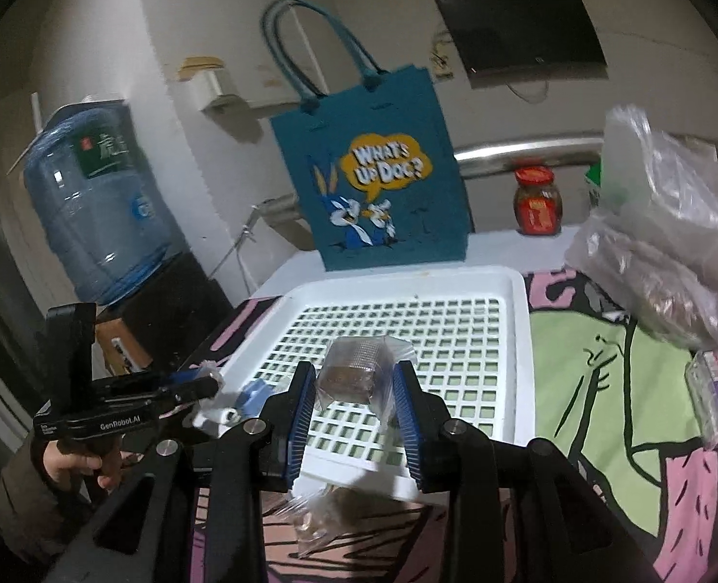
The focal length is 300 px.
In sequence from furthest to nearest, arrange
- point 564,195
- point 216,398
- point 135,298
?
1. point 135,298
2. point 564,195
3. point 216,398

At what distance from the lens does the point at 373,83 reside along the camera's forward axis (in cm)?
34.3

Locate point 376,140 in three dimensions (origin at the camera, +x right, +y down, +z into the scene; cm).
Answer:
(2.6, -22.2, 39.7)

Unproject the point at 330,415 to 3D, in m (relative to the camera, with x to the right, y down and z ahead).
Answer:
(-0.025, 0.110, 0.248)

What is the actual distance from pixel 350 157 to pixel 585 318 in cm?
38.8

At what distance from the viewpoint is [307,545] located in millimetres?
146

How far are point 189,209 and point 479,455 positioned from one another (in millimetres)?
666

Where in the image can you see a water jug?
[94, 211]

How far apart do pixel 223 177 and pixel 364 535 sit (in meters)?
0.623

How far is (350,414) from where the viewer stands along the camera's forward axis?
0.243m

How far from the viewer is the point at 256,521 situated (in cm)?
4.7

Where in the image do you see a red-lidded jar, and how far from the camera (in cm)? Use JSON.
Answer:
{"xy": [539, 201], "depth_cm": 36.9}

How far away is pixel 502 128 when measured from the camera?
1.185 meters

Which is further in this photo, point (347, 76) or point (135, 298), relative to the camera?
point (347, 76)

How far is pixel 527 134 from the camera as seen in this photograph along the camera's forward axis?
1.147 metres

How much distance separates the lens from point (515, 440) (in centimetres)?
15.0

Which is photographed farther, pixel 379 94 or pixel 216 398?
pixel 379 94

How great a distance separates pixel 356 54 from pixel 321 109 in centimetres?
10.8

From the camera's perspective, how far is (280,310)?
1.315 ft
